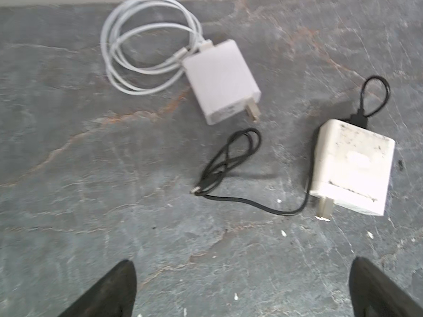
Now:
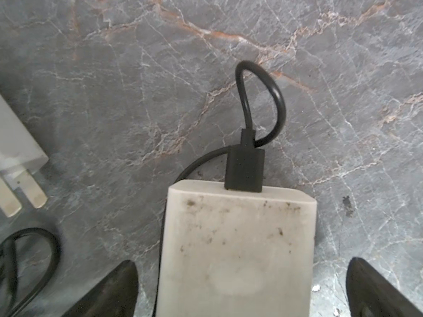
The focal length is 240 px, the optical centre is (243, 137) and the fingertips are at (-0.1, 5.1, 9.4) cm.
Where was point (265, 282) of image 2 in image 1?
[371, 166]
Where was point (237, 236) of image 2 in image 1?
[361, 144]
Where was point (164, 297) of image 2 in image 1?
[327, 160]
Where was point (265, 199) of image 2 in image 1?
[374, 133]
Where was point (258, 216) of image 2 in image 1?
[370, 138]
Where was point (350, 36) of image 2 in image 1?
[409, 84]
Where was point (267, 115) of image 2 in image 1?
[372, 105]
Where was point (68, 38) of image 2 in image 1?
[273, 53]
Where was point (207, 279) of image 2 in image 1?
[346, 158]
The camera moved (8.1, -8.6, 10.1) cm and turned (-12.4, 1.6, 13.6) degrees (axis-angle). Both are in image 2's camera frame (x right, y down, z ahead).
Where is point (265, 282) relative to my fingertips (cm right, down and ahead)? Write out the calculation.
Same point in image 1: (371, 166)
Lens distortion: small
Corrected for the turn = (371, 166) rotated by (12.4, -1.6, -13.6) degrees = (361, 84)
Shift in y = 84 − 282 = -198 px
Pixels from centre = 84 − 137 = -53 px
Depth = (focal length × move down − pixels from centre × move ahead) ÷ shift = (240 × (-8.6) − (-53) × 10.1) ÷ (-198) = (-2064 − (-535.3)) ÷ (-198) = -1528.7 ÷ (-198) = 7.7 cm
Right of the camera ≈ 0.7 cm
Down from the camera ≈ 4.4 cm
From the fingertips = (right, down, depth) − fingertips = (0.7, 4.4, 7.7) − (-0.1, 5.1, 9.4) = (0.8, -0.7, -1.7) cm
Would the fingertips close on that exact spot? maybe
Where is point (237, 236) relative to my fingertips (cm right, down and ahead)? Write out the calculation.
Same point in image 1: (361, 144)
Lens distortion: small
Corrected for the turn = (361, 144) rotated by (12.4, -1.6, -13.6) degrees = (348, 64)
Shift in y = 64 − 236 = -172 px
Pixels from centre = 64 − 137 = -73 px
Depth = (focal length × move down − pixels from centre × move ahead) ÷ shift = (240 × (-8.6) − (-73) × 10.1) ÷ (-172) = (-2064 − (-737.3)) ÷ (-172) = -1326.7 ÷ (-172) = 7.7 cm
Right of the camera ≈ -0.2 cm
Down from the camera ≈ 3.0 cm
From the fingertips = (right, down, depth) − fingertips = (-0.2, 3.0, 7.7) − (-0.1, 5.1, 9.4) = (-0.1, -2.1, -1.7) cm
Would the fingertips close on that exact spot? no
